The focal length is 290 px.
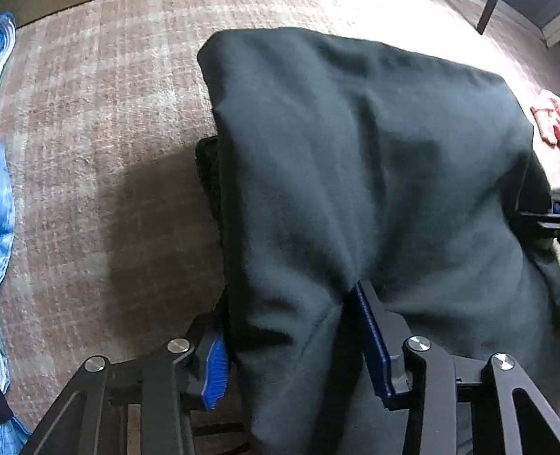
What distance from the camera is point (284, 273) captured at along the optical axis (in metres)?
0.093

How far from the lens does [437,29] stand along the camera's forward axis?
229mm

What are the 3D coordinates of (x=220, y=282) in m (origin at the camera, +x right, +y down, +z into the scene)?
(-0.026, 0.024, 0.124)

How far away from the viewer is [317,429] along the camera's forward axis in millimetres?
92

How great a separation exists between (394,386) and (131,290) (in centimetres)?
10.6

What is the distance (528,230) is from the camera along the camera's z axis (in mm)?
161

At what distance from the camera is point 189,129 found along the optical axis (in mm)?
136

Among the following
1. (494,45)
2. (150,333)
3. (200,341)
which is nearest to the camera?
(200,341)

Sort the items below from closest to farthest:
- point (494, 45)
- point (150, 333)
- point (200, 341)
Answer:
point (200, 341) < point (150, 333) < point (494, 45)

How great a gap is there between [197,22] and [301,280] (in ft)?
0.566

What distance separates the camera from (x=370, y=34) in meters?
0.191

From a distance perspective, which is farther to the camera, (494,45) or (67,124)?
(494,45)

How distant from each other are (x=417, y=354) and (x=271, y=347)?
0.152 ft

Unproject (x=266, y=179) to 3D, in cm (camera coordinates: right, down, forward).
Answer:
(-0.4, -1.4, 8.7)

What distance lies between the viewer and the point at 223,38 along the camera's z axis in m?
0.092

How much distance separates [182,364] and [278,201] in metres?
0.057

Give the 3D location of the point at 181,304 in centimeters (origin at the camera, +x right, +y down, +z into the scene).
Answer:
(-4.2, 3.3, 11.8)

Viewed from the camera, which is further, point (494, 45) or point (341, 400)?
point (494, 45)

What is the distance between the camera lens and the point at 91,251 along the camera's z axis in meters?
0.112

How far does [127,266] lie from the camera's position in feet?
0.378

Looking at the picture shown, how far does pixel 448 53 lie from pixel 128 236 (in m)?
0.313

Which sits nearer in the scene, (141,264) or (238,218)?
(238,218)

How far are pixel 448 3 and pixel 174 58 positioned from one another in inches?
15.19
